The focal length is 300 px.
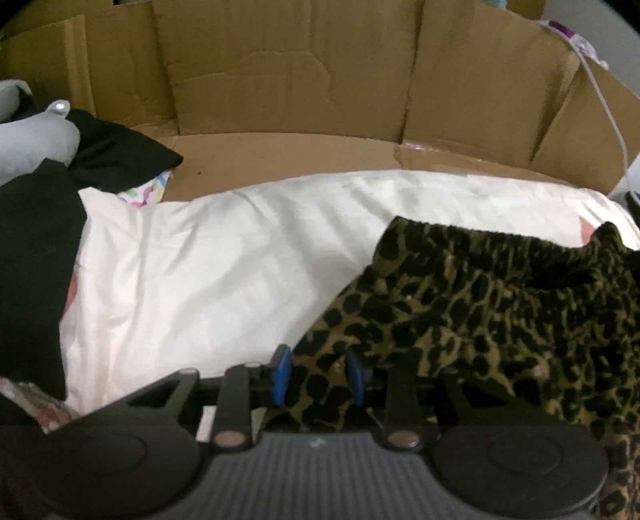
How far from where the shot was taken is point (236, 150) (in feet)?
1.069

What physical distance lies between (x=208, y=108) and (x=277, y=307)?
290 millimetres

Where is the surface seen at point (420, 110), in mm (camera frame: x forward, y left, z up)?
(301, -121, 202)

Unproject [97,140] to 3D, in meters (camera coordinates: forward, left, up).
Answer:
(0.243, 0.250, 0.159)

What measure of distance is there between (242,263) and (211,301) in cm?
3.7

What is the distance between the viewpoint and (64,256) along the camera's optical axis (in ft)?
0.492

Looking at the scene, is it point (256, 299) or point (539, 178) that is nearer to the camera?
point (256, 299)

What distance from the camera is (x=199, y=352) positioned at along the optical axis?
176mm

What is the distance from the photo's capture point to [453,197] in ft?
0.873

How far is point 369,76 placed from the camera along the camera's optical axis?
0.906 feet

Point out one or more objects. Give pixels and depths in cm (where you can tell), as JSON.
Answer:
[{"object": "leopard-print garment", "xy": [480, 304]}, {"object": "white pillow", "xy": [208, 272], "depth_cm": 20.7}]

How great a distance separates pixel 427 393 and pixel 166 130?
16.75 inches

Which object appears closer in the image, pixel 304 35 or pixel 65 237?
pixel 65 237

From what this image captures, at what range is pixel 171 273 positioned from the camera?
201mm

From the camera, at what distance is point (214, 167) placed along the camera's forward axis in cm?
30.8

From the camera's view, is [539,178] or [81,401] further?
[539,178]

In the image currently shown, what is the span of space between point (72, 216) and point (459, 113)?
0.403 metres

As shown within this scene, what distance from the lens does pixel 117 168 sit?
0.790 ft
